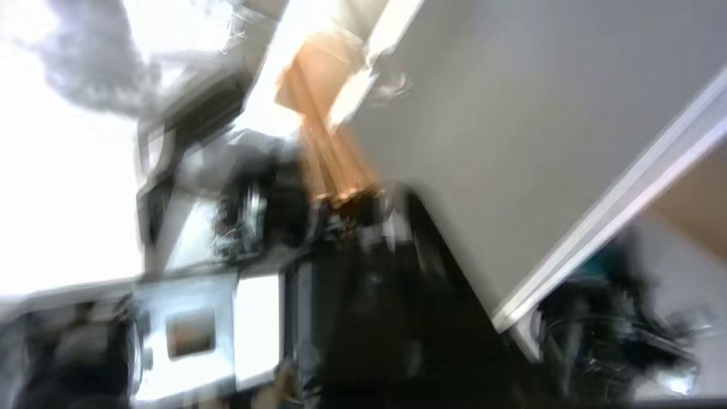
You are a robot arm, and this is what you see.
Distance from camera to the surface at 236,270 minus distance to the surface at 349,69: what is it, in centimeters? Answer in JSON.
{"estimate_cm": 16.4}
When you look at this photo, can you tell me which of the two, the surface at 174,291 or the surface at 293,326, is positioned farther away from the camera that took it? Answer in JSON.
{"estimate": "surface at 293,326"}
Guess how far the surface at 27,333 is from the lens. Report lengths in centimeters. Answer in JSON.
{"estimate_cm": 37.1}
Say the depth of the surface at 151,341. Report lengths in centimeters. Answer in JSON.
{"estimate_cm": 42.7}
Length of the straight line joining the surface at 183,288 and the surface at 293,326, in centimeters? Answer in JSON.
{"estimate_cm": 14.9}
